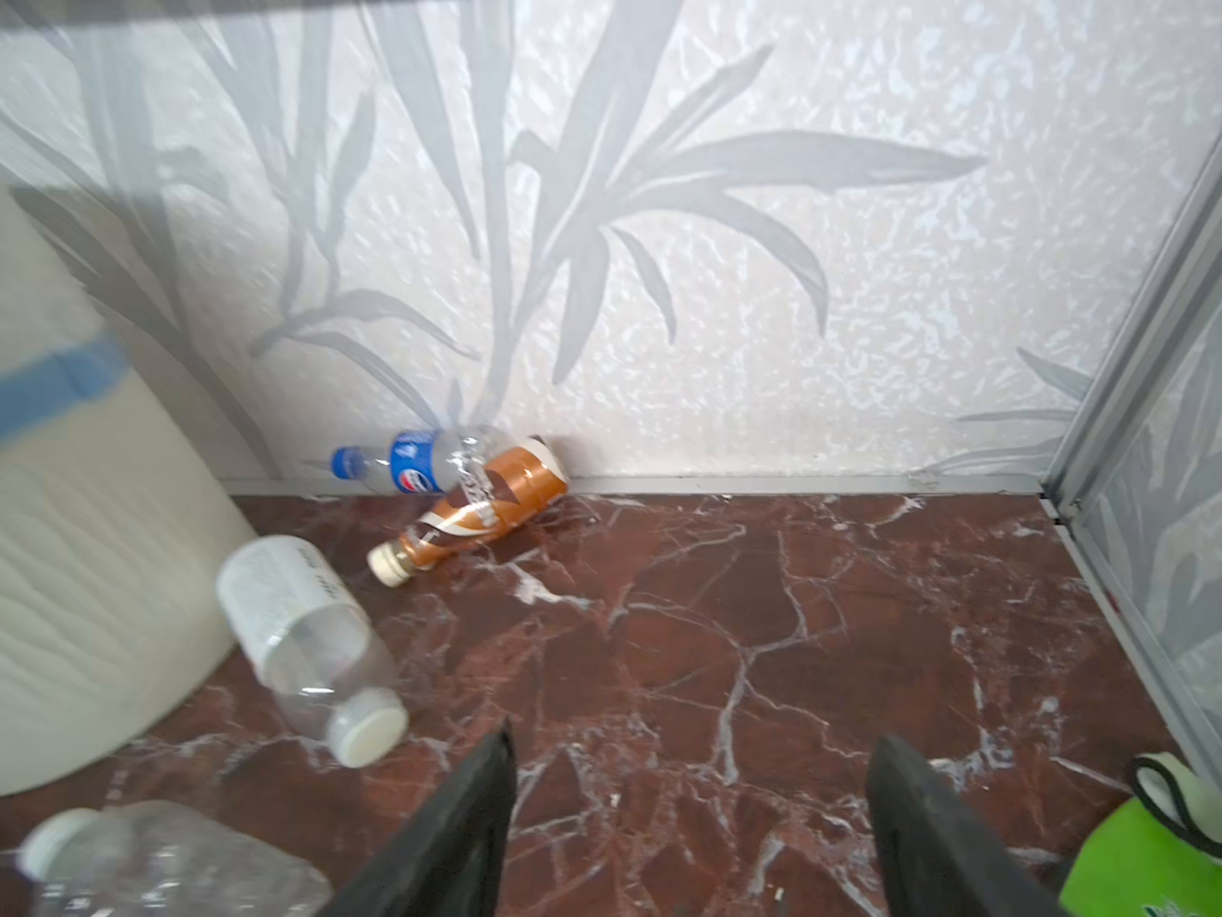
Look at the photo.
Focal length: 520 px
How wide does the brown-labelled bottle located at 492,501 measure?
4.9 centimeters
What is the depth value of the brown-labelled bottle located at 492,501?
42.5 centimeters
